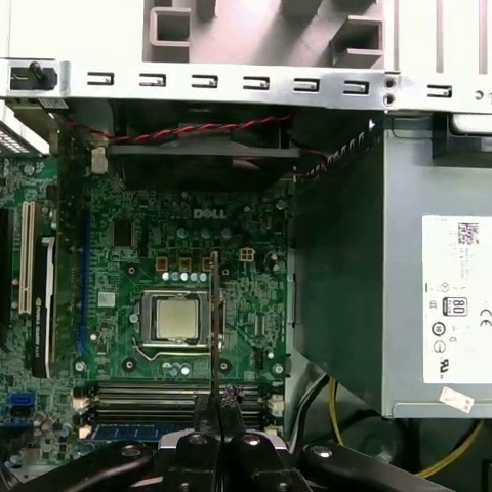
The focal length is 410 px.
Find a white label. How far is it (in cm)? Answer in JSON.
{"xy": [466, 250], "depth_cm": 18.9}
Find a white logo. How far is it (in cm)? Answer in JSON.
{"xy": [216, 214], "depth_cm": 32.9}
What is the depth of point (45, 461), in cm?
31.8
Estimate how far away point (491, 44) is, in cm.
34.9
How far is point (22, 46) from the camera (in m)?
0.34
